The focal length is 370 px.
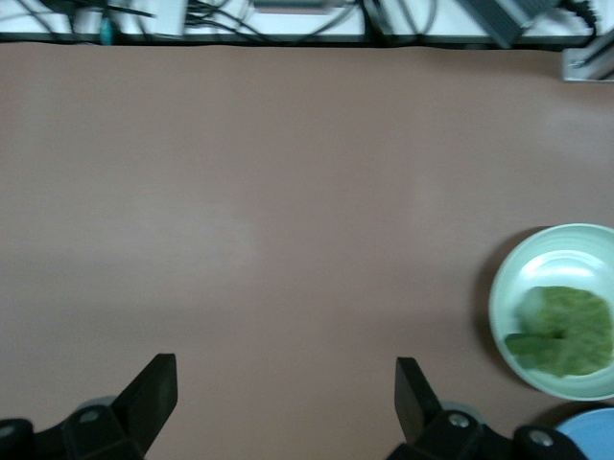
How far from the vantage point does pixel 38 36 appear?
0.495 metres

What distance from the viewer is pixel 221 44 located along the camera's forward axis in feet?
1.602

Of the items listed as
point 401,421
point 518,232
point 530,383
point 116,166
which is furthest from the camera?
point 116,166

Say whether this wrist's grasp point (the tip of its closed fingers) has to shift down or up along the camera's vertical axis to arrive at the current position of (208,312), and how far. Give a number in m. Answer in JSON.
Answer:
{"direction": "down", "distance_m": 0.036}

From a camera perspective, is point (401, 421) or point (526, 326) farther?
point (526, 326)

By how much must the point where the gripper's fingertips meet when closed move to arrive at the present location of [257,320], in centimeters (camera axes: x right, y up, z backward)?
(-5.4, -4.4, -29.3)

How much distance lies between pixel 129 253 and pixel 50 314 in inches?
5.07

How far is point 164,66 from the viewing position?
48.2 centimetres

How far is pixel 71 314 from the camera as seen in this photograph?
46.9 cm

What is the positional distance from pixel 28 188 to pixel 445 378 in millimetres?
581

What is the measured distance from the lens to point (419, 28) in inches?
18.30

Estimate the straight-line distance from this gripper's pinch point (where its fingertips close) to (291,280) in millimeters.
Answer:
294

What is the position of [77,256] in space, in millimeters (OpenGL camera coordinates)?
(-299, -29, -473)

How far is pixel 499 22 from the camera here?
16.50 inches

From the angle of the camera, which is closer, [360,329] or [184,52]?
[360,329]

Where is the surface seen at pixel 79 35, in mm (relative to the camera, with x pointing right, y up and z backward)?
(-307, 264, -491)

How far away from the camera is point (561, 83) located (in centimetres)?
45.5

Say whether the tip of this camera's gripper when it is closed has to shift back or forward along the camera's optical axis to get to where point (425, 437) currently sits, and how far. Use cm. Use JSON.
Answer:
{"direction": "back", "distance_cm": 6.9}

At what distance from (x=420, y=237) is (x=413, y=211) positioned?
0.108 ft

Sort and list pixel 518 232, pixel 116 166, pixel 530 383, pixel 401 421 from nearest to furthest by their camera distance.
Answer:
pixel 401 421
pixel 530 383
pixel 518 232
pixel 116 166

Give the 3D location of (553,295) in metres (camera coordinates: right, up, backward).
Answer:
(0.284, -0.072, -0.431)

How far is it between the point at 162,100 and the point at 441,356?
47.5 centimetres

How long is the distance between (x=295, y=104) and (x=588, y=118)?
36.0 cm

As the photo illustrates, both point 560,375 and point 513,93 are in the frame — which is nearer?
point 560,375

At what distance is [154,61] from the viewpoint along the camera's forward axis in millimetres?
483

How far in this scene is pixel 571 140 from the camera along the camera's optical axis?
451mm

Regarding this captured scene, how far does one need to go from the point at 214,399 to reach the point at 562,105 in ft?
1.839
